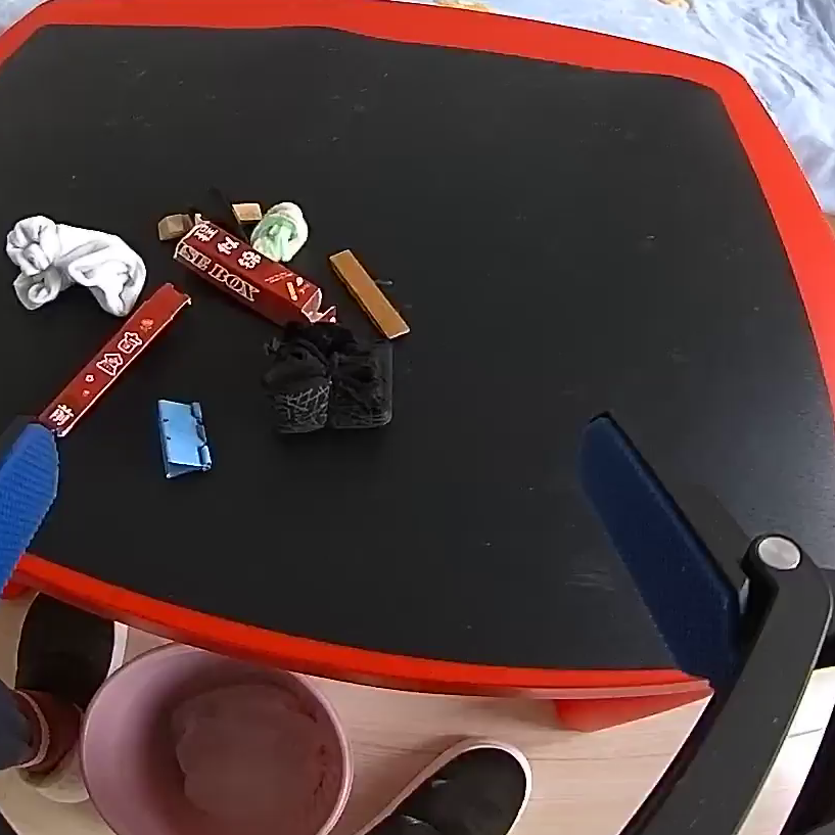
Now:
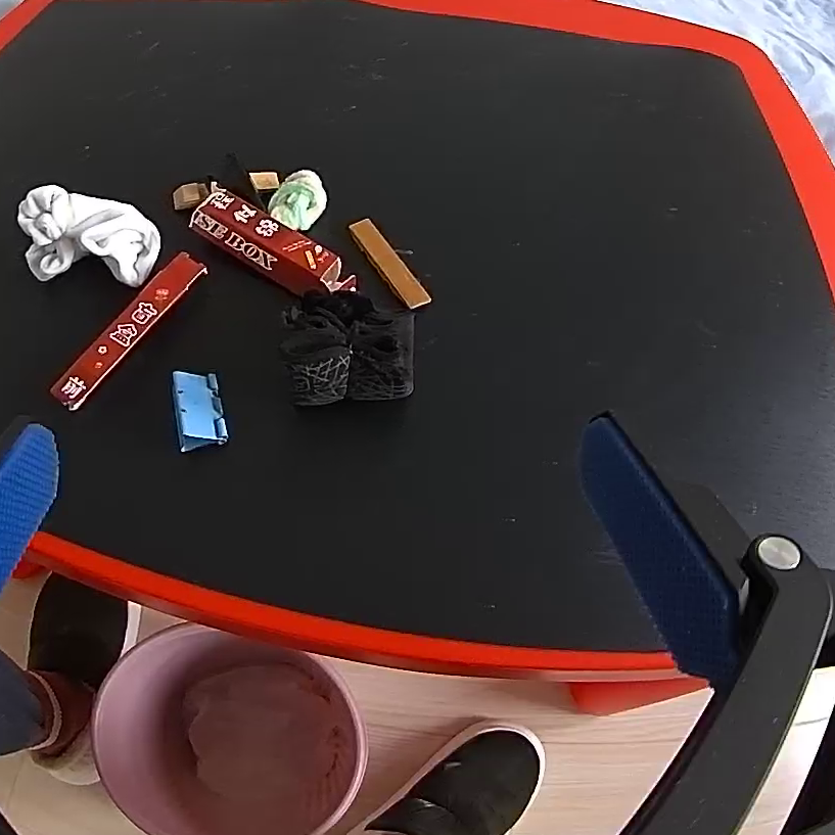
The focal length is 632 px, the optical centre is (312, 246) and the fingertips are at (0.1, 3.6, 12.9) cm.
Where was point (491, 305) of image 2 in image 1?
[468, 333]
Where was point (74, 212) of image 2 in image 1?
[61, 242]
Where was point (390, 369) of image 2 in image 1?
[369, 399]
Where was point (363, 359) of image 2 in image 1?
[342, 389]
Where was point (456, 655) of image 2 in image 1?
[441, 674]
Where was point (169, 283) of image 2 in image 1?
[154, 313]
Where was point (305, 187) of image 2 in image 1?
[286, 219]
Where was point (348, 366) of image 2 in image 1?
[327, 396]
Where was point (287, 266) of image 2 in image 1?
[269, 297]
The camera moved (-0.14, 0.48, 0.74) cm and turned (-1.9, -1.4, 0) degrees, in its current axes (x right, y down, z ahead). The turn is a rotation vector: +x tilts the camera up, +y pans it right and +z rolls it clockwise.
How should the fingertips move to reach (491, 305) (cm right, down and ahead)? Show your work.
In image 1: (468, 333)
Lens distortion: small
Without the rotation = (468, 333) rotated by (1.9, 1.4, 0) degrees = (484, 312)
Disparity in x = 484 - 491 = -7 px, too small to triangulate
Depth by eye ≈ 29.4 cm
Right of the camera ≈ 8.6 cm
Down from the camera ≈ 2.8 cm
Offset = (right, down, depth) - fingertips = (8.6, 2.8, 29.4) - (0.1, 3.6, 12.9) = (8.5, -0.8, 16.5) cm
Between the fingers? no
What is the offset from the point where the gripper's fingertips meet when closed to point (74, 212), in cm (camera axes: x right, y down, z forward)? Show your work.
In image 1: (61, 242)
Lens distortion: small
Without the rotation = (61, 242) rotated by (1.9, 1.4, 0) degrees = (79, 221)
Disparity in y = 221 - 212 = 9 px, too small to triangulate
Depth by eye ≈ 30.1 cm
Right of the camera ≈ -12.0 cm
Down from the camera ≈ -1.7 cm
Offset = (right, down, depth) - fingertips = (-12.0, -1.7, 30.1) - (0.1, 3.6, 12.9) = (-12.1, -5.3, 17.2) cm
Between the fingers? no
